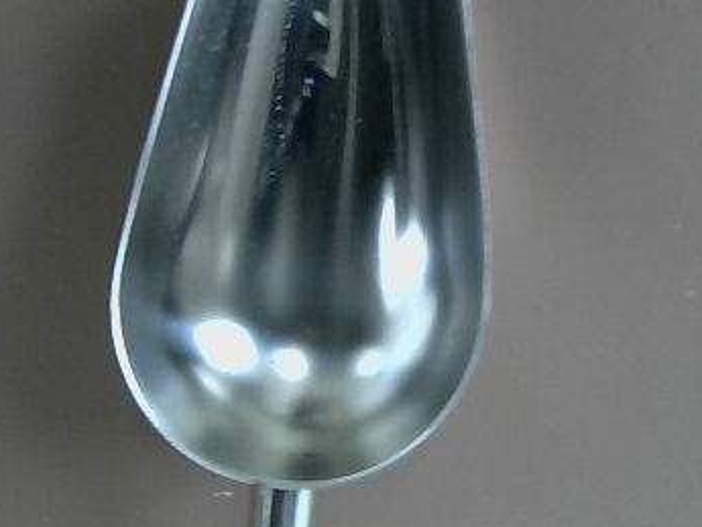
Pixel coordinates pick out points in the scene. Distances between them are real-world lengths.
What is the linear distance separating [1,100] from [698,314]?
0.662 feet

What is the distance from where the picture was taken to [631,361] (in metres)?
0.26

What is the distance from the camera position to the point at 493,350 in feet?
0.87

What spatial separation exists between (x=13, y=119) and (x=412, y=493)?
15.6cm

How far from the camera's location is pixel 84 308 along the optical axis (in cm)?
27.7

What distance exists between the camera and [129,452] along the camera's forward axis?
287 mm

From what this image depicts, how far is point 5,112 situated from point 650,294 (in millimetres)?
185

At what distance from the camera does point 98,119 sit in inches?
10.31

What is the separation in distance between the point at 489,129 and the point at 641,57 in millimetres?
44

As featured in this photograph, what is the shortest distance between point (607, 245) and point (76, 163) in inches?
5.86

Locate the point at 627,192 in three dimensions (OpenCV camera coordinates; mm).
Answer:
(75, -19, 250)

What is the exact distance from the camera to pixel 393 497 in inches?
11.08

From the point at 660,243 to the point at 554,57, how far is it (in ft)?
0.19

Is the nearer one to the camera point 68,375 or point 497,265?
point 497,265

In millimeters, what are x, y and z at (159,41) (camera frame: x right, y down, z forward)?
(-51, -60, 254)

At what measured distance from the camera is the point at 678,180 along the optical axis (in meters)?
0.25

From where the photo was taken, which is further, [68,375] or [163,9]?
[68,375]

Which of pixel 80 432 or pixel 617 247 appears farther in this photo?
pixel 80 432

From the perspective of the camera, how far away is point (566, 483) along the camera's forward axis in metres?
0.27

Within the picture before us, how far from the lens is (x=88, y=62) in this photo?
25.8cm

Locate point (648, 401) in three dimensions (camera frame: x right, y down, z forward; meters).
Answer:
(0.084, 0.039, 0.265)
